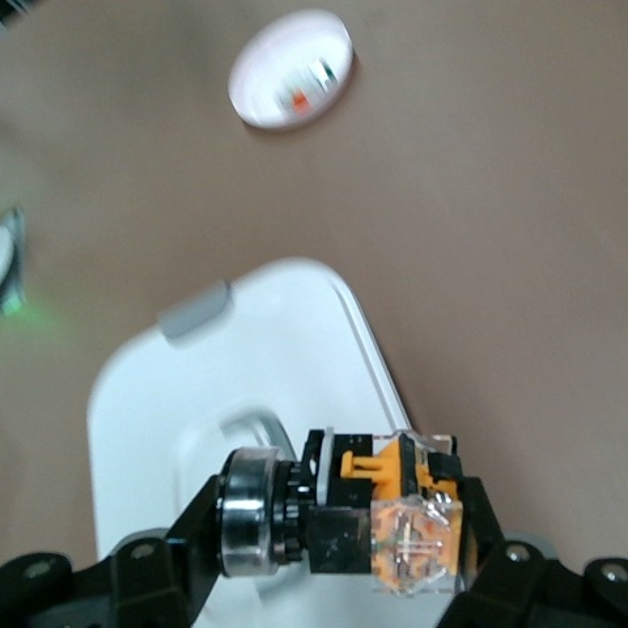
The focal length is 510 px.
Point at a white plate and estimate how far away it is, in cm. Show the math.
Pixel: (291, 72)
Opposite edges: (236, 108), (347, 34)
Apparent size = sqrt((347 - 236)^2 + (108 - 34)^2) = 133 px
Actual size: about 18.2 cm
Distance = focal length * actual size / apparent size = 510 * 18.2 / 133 = 69.8 cm
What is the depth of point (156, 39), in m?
0.88
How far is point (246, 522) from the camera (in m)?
0.13
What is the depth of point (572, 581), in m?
0.11
